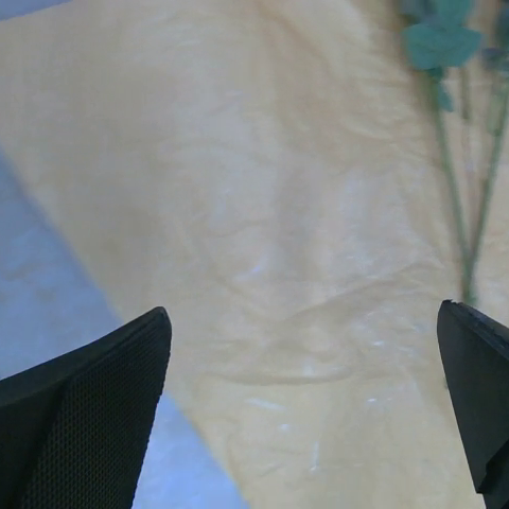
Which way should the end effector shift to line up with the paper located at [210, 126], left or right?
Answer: Left.
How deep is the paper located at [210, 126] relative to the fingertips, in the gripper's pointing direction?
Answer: 204 millimetres or so.
